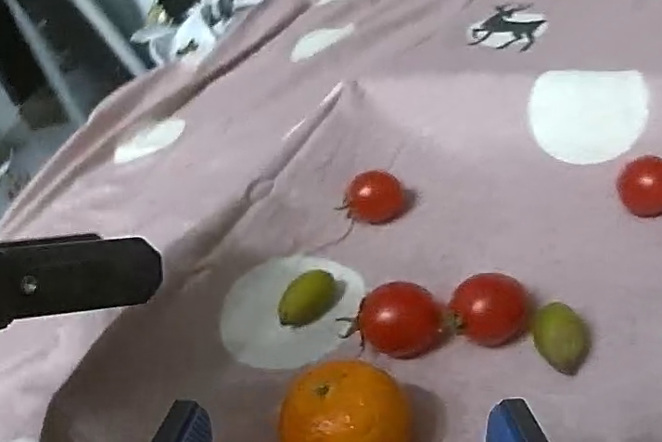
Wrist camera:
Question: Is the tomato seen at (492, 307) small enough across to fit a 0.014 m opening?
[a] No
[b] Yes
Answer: a

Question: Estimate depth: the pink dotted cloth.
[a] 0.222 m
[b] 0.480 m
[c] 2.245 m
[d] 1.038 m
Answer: b

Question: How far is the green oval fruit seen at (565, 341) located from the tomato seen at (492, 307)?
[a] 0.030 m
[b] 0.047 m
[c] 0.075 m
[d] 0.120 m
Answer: a

